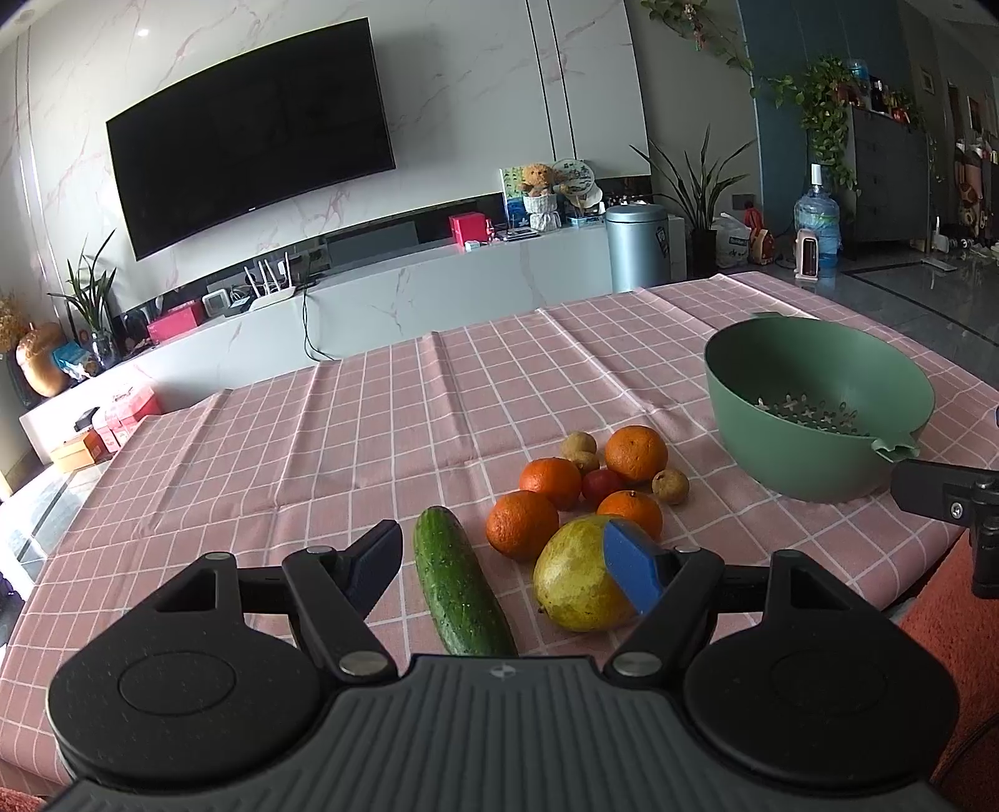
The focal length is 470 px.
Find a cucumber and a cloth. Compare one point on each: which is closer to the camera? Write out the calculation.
Cucumber: pixel (466, 613), depth: about 23.0 cm
Cloth: pixel (261, 472), depth: about 44.1 cm
Compare the depths: 23.0 < 44.1
Answer: cucumber
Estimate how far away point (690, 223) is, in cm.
202.2
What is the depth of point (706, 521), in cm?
29.7
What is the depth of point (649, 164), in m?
1.959
